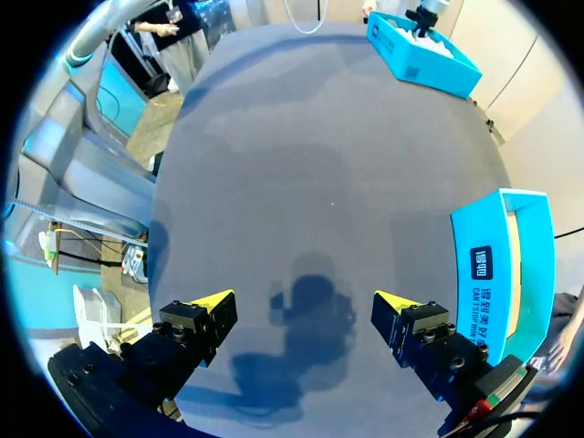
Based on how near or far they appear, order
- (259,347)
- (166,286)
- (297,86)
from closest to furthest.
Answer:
(259,347)
(166,286)
(297,86)

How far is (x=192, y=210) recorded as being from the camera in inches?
13.09

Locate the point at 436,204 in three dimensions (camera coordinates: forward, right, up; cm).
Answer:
(31.0, 25.7, 3.9)

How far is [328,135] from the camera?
1.150 feet

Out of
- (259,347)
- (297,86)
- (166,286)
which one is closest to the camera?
(259,347)

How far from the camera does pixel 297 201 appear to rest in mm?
325

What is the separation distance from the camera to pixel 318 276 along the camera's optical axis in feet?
0.974

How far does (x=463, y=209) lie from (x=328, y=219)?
0.851ft

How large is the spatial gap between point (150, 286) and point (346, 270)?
0.410 metres

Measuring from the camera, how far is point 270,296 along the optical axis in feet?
0.964

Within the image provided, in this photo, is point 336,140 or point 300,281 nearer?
point 300,281

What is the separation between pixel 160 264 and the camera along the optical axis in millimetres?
312

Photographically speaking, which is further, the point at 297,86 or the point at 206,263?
the point at 297,86

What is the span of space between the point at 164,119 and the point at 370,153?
2.164 metres

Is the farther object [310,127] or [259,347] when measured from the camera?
[310,127]

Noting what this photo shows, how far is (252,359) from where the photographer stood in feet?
0.884

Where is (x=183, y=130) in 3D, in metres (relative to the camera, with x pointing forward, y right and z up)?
(0.383, -0.314, 0.243)

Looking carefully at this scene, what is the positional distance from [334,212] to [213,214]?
0.715ft

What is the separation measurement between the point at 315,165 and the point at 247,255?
0.199 metres

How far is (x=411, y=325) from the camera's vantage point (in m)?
0.067

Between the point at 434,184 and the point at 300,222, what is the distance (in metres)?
0.280

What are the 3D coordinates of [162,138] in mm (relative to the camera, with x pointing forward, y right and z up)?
(1336, -1368, 833)

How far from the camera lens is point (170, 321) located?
6.4cm
